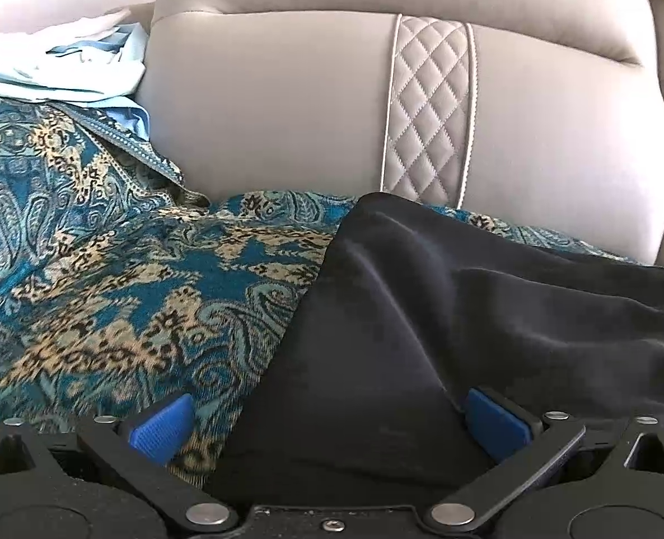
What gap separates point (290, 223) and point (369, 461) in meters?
0.294

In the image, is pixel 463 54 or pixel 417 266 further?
pixel 463 54

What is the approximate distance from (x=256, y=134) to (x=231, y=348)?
11.30 inches

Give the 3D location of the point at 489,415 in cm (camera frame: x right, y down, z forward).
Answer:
(4.7, 4.3, 11.3)

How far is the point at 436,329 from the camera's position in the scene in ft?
0.572

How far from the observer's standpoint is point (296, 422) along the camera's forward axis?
0.119 m

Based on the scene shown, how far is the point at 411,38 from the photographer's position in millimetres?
377

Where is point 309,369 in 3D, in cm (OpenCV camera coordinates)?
(-0.8, 3.5, 14.5)

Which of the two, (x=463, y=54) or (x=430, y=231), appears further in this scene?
(x=463, y=54)

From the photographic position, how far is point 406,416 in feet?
0.412

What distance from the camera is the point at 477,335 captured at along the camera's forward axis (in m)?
0.170

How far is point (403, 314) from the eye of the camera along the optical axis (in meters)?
0.180

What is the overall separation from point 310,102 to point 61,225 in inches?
10.30

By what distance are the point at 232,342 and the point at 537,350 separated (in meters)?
0.139

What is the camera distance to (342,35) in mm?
388

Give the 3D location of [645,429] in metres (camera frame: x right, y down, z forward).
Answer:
(0.076, 0.037, 0.074)

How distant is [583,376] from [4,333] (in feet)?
1.029

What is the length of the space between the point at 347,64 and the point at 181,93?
19.0 centimetres

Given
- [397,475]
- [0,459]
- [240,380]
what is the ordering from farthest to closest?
[240,380], [397,475], [0,459]

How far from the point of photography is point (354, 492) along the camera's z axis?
9.5 cm

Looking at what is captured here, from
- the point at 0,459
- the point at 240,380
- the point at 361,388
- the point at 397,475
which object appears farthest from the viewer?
the point at 240,380

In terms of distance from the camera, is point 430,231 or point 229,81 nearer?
point 430,231

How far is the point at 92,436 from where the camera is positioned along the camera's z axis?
0.077 m
